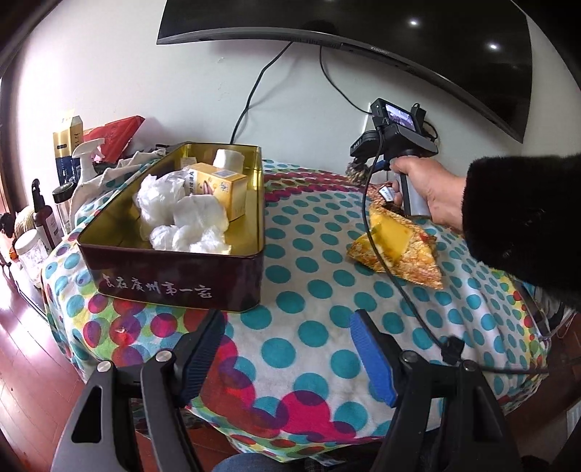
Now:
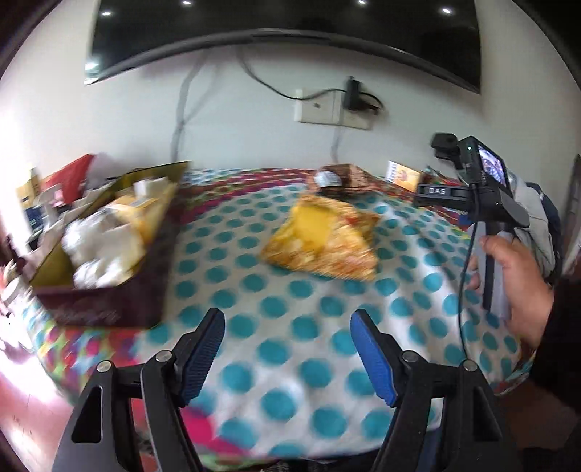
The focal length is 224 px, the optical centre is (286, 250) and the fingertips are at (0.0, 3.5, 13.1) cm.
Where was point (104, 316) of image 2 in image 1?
[191, 289]
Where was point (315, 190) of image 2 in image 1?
[381, 202]
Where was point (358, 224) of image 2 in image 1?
[428, 242]
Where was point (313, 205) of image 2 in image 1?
[389, 217]
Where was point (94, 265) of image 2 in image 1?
[181, 230]
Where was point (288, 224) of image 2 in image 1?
[370, 230]
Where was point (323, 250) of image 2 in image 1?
[400, 259]
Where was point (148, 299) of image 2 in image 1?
[254, 277]
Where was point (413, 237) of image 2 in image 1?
[458, 262]
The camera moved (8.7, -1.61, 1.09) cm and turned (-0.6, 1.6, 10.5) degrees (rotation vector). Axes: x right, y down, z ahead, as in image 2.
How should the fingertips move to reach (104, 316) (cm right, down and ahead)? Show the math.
Match in image 1: (191, 289)
Lens distortion: too large to triangulate
Depth ≈ 13.3 cm
Right of the camera ≈ -15.1 cm
Down from the camera ≈ 5.5 cm
From the fingertips = (right, down, depth) - fingertips = (-15.1, 5.5, 13.3) - (0.0, 3.5, 13.1) = (-15.1, 2.0, 0.2) cm
Between the fingers? no
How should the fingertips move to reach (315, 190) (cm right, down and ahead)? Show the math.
Match in image 1: (381, 202)
Lens distortion: too large to triangulate
Depth ≈ 34.3 cm
Right of the camera ≈ 4.6 cm
Down from the camera ≈ -9.6 cm
From the fingertips = (right, down, depth) - fingertips = (4.6, -9.6, 34.3) - (0.0, 3.5, 13.1) = (4.6, -13.1, 21.2) cm
Between the fingers? no
